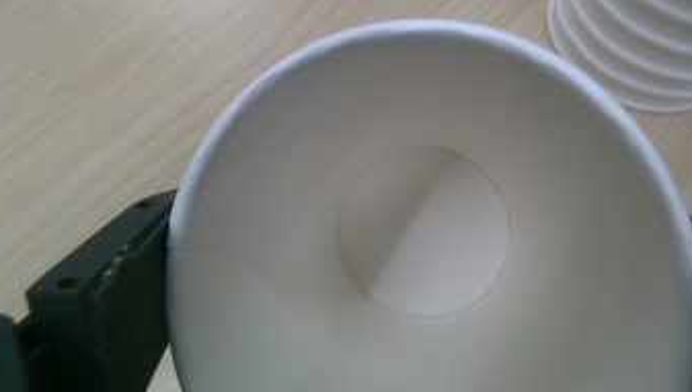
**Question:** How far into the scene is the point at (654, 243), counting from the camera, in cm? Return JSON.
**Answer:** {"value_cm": 6.9}

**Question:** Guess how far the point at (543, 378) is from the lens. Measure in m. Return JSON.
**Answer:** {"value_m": 0.087}

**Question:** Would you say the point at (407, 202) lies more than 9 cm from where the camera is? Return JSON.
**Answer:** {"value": true}

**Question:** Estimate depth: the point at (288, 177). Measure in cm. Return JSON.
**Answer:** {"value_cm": 9.2}

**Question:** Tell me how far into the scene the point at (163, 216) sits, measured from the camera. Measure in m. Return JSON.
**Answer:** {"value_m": 0.080}

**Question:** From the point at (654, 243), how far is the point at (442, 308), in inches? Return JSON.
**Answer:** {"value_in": 2.3}

